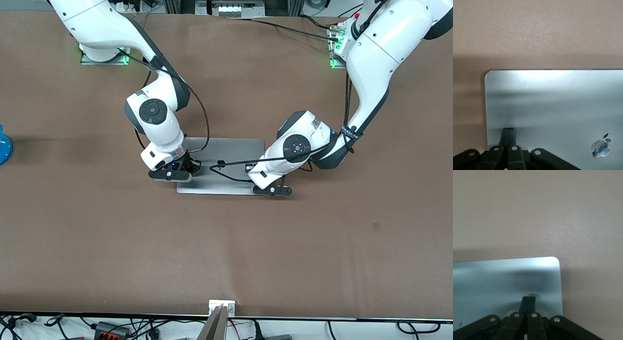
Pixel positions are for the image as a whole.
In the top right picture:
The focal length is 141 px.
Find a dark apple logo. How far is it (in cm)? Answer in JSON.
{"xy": [601, 147], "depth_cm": 19.8}
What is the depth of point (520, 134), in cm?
16.7
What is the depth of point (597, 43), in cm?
16.4
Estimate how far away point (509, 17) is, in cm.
13.8
